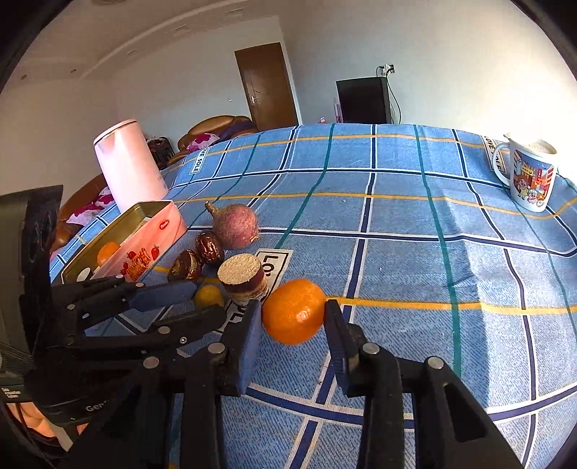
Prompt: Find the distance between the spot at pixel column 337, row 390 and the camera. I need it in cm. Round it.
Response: about 11cm

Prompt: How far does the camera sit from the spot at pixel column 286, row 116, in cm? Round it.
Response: about 391cm

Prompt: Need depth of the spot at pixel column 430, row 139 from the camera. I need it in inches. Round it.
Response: about 11in

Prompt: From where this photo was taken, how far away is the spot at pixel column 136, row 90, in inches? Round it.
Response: about 104in

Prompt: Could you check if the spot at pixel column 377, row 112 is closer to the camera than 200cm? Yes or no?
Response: yes

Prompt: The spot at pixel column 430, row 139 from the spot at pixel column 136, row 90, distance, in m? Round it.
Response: about 4.93m

